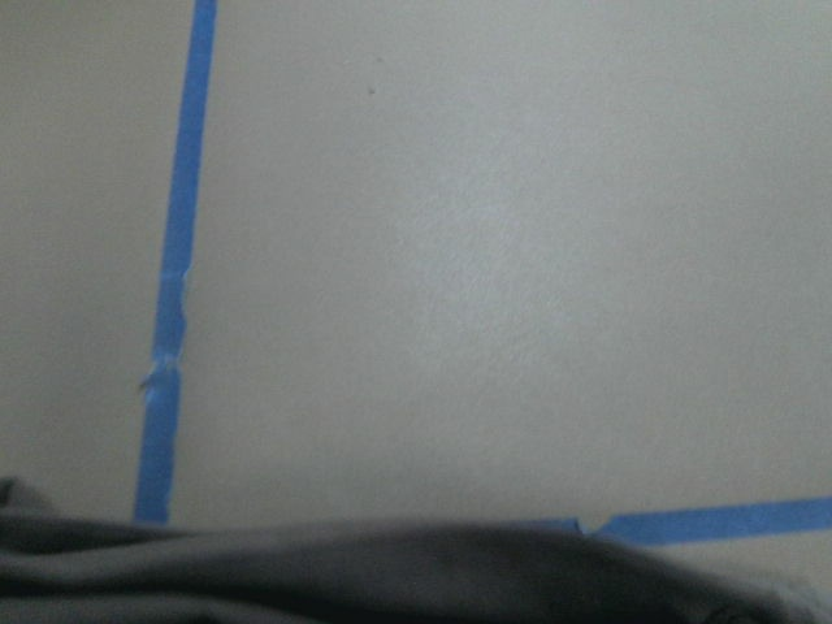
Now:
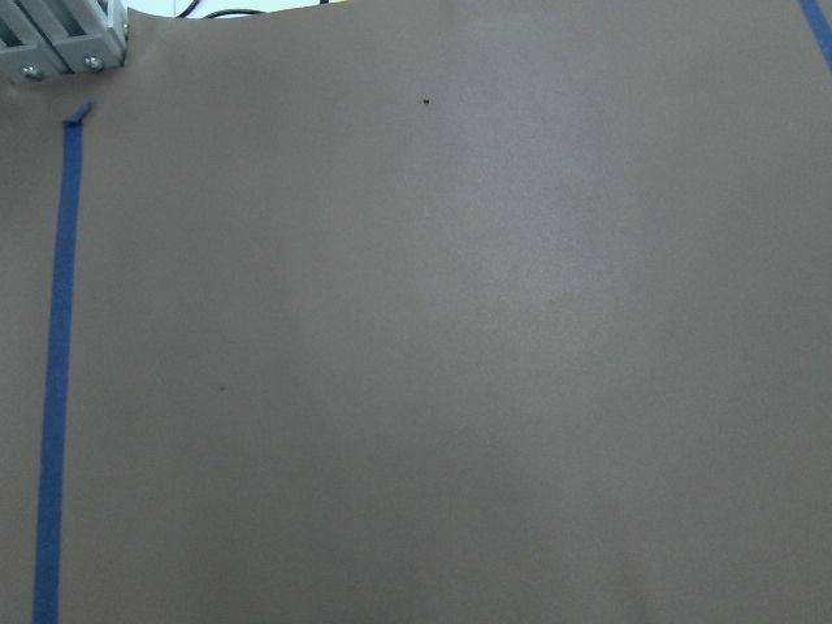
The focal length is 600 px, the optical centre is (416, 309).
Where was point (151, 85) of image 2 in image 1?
out of view
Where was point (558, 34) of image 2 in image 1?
out of view
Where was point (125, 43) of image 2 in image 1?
out of view
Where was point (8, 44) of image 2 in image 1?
out of view
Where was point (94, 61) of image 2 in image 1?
out of view
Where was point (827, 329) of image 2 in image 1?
out of view
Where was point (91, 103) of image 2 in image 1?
out of view
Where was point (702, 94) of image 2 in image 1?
out of view
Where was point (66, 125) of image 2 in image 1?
out of view
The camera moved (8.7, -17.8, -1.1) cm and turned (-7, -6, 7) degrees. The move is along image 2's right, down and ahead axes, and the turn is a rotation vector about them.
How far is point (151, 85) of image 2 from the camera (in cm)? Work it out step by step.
In image 1: out of view, so can't triangulate
Depth by eye ~ 33.2 cm
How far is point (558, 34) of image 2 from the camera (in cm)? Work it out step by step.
In image 1: out of view, so can't triangulate
Depth by eye ~ 33.3 cm
